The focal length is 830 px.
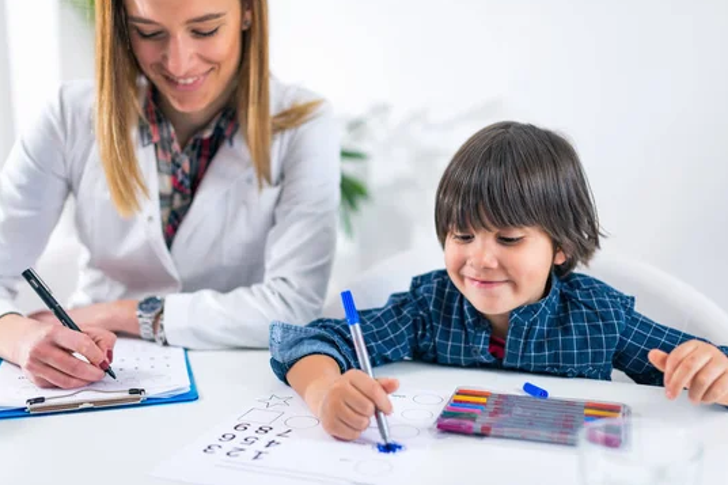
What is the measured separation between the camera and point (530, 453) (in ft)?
2.55

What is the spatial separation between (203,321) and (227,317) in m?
0.03

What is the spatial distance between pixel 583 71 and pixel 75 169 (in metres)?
1.24

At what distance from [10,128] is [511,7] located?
146cm

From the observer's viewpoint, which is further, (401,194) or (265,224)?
(401,194)

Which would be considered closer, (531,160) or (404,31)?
(531,160)

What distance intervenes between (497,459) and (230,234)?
72 cm

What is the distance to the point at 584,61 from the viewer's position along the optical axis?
1995 millimetres

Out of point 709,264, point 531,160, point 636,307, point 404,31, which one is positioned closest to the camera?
point 531,160

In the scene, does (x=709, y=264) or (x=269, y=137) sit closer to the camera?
(x=269, y=137)

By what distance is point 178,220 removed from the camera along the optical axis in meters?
1.37

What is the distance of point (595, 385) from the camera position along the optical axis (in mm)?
1013

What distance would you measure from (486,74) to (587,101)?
0.92 ft

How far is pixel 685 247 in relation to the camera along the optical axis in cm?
193

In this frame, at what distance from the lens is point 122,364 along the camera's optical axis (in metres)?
1.06

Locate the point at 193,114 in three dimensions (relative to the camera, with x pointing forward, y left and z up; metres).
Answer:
(1.38, 0.29, 0.21)

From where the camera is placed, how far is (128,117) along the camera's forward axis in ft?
4.26

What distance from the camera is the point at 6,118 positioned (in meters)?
2.38

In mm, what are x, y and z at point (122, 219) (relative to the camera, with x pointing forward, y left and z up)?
(1334, 391, 37)

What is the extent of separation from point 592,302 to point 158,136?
0.73m

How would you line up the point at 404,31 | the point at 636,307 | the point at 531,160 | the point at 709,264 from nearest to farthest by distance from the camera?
the point at 531,160, the point at 636,307, the point at 709,264, the point at 404,31

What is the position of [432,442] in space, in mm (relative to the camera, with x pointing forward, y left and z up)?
(805, -66, -193)

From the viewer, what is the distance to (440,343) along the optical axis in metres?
1.09
